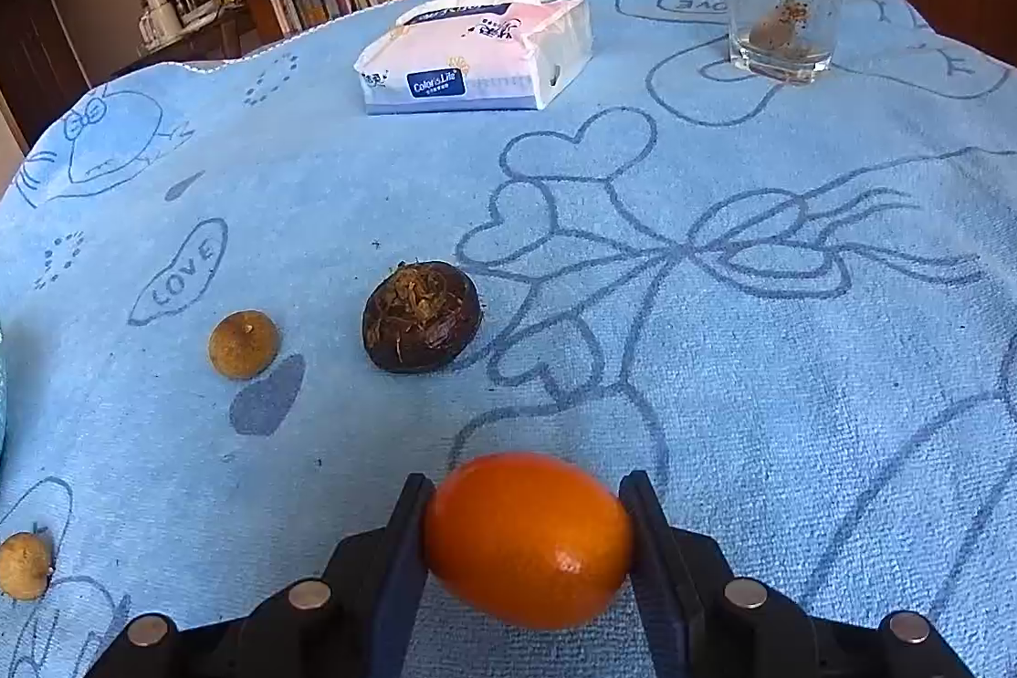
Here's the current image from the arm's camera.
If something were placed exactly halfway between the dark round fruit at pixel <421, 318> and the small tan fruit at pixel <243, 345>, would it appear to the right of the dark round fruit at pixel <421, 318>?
no
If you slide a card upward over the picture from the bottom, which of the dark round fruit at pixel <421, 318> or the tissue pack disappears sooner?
the dark round fruit
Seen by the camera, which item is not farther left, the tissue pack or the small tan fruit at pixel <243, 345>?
the tissue pack
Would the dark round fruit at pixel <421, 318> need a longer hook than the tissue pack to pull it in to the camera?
no
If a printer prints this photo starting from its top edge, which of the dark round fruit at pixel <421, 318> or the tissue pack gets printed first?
the tissue pack
